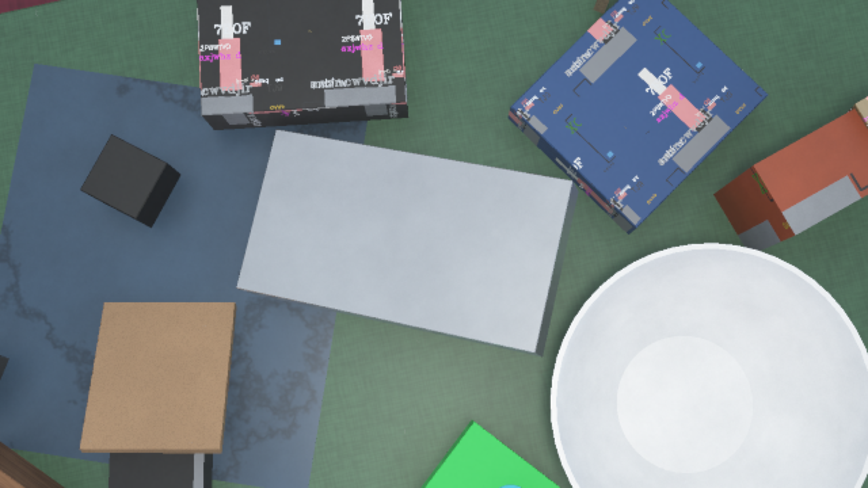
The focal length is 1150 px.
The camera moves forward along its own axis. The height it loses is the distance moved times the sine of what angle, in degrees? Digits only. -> 83
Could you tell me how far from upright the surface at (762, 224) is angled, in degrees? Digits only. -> 0
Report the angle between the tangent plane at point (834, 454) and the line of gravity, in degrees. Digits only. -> 25
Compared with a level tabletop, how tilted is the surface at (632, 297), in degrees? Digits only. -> 59
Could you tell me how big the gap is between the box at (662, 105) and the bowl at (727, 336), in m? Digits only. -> 0.04
